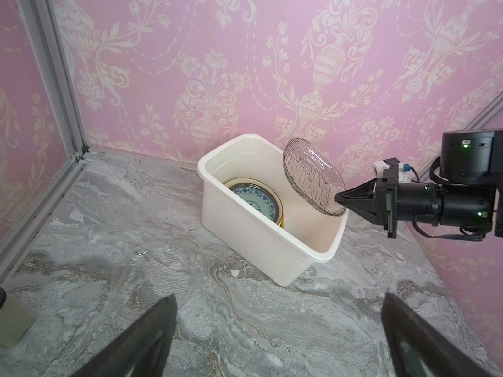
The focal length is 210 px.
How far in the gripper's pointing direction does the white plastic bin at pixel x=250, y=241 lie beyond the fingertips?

That'd be 0.307 m.

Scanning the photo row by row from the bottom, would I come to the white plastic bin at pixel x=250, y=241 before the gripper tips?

No.

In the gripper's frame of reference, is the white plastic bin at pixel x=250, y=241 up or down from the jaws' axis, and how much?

Go 0.228 m down.

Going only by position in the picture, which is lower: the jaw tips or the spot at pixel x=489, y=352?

In the picture, the spot at pixel x=489, y=352 appears lower than the jaw tips.

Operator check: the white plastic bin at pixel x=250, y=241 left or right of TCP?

Easy: left.

